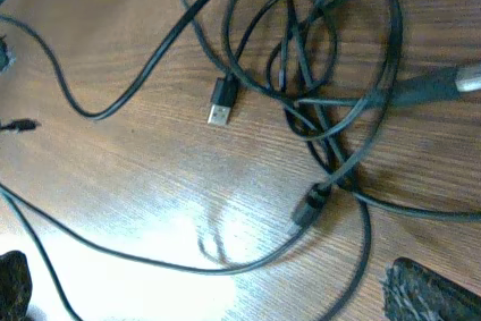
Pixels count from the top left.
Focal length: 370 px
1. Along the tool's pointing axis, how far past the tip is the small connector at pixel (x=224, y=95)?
15.3cm
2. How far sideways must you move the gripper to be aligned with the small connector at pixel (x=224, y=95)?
0.6cm to the right
